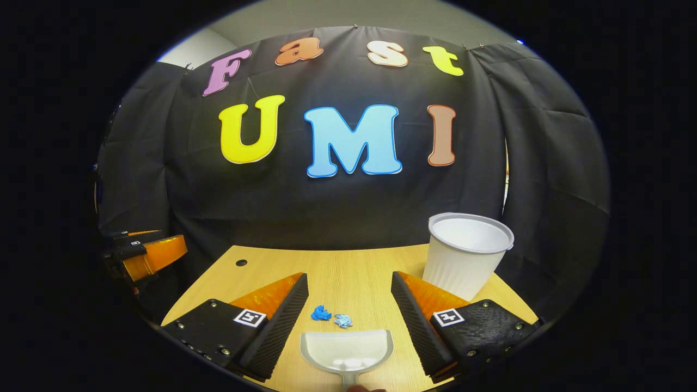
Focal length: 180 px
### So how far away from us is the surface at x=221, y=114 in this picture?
50 cm.

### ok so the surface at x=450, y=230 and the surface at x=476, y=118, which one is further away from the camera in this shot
The surface at x=476, y=118.

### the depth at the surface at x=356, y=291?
45 cm.

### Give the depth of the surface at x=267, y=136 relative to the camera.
55 cm.

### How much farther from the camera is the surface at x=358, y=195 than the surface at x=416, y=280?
51 cm.

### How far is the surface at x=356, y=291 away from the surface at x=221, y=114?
91 cm.

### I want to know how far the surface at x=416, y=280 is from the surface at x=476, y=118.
86 cm.

